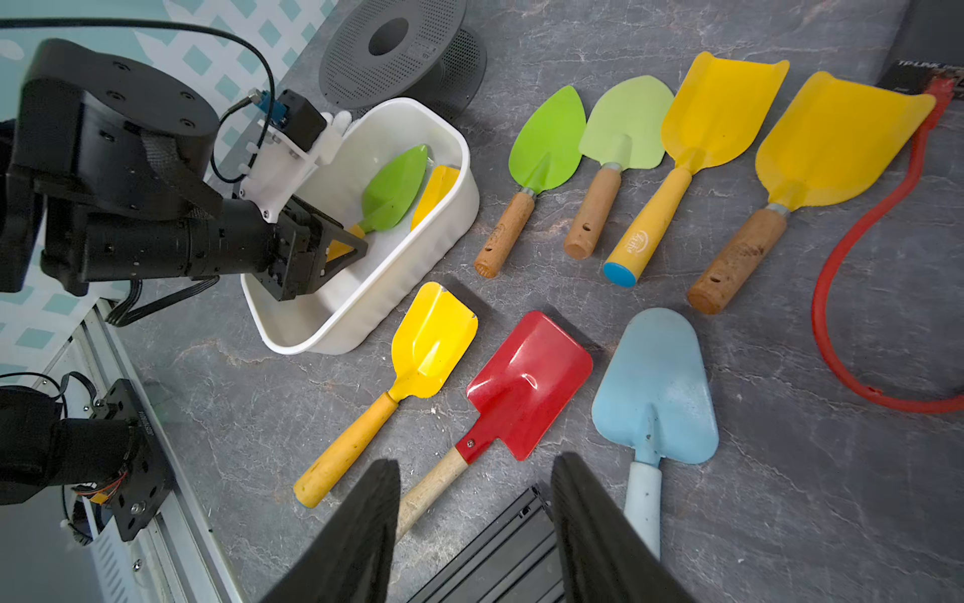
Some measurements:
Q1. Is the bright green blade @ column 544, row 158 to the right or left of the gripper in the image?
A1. right

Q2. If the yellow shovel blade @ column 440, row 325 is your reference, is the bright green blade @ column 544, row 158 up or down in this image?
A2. up

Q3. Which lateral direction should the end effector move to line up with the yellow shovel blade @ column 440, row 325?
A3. left

